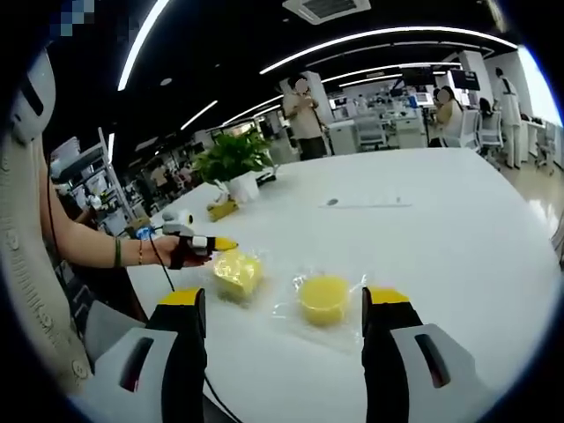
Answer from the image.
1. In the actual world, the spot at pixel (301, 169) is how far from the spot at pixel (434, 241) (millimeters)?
864 mm
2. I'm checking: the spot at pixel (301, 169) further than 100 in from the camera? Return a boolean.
False
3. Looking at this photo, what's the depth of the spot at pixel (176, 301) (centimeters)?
8.2 cm
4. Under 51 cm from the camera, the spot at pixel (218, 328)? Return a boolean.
True
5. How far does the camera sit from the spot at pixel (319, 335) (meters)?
0.230 m
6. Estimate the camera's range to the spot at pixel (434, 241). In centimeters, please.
28.6 cm
